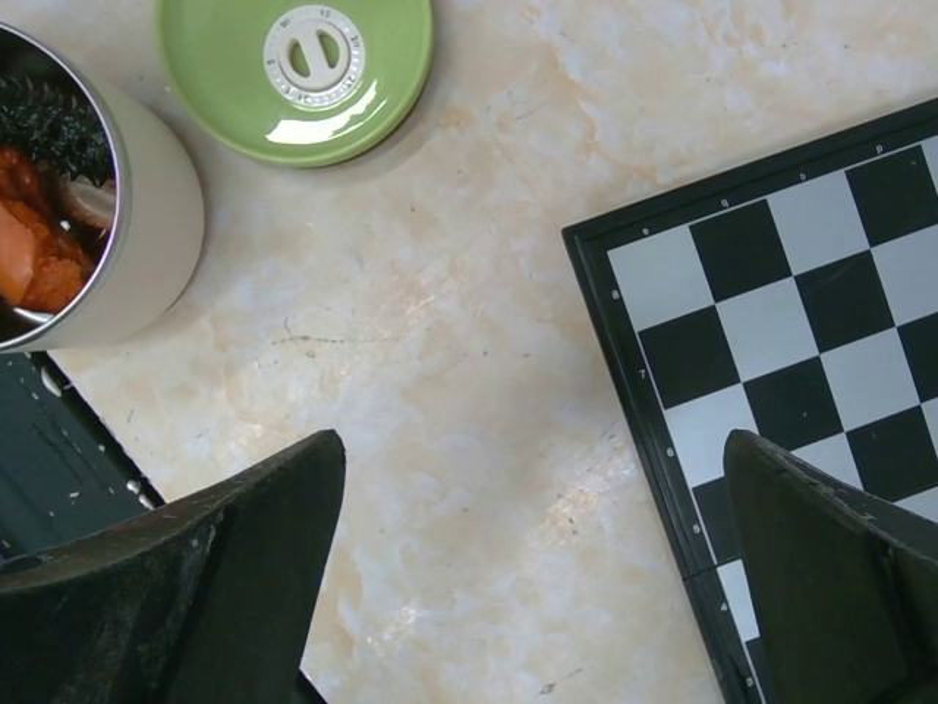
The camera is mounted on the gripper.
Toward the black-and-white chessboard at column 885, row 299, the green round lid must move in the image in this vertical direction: down.
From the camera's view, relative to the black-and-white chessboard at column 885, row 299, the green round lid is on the left.
